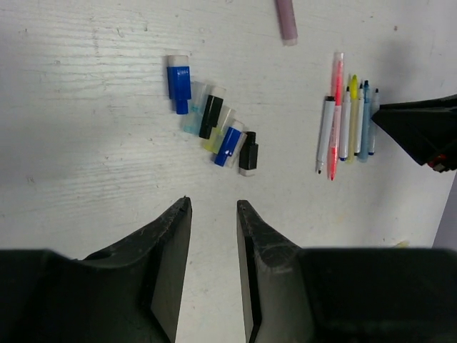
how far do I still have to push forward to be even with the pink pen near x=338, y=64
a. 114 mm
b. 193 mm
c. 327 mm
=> b
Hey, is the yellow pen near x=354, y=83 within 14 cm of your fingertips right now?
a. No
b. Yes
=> a
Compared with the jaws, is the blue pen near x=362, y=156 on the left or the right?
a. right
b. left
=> a
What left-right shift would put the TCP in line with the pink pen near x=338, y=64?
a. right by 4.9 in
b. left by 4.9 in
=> a
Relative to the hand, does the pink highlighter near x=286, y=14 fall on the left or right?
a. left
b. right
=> b
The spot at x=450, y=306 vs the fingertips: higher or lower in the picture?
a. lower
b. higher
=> a
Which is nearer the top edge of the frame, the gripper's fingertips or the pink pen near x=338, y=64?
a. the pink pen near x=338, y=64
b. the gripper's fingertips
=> a
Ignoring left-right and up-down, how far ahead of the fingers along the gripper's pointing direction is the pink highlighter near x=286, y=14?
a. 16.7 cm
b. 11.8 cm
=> a
